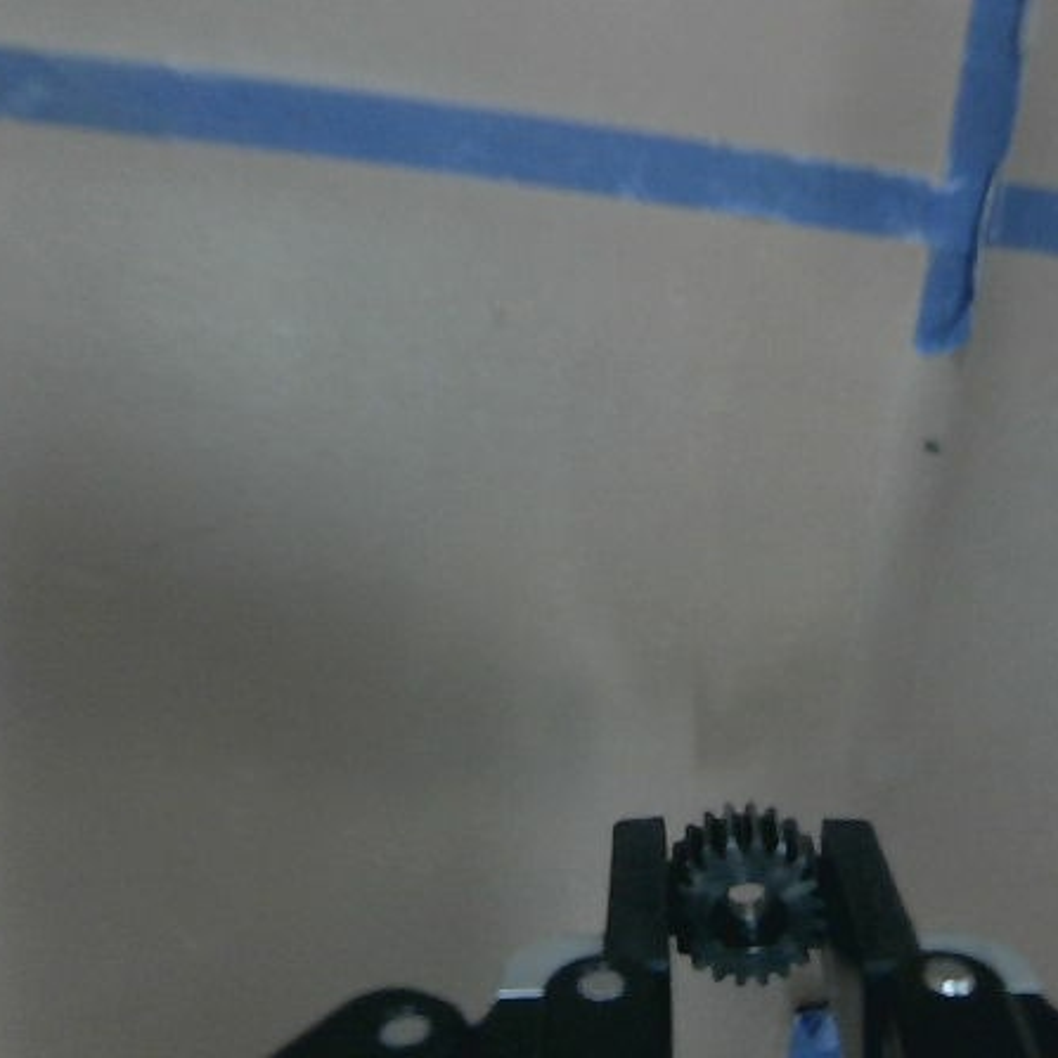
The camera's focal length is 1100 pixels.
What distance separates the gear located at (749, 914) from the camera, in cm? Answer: 13.8 cm
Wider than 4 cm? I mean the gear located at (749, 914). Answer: No
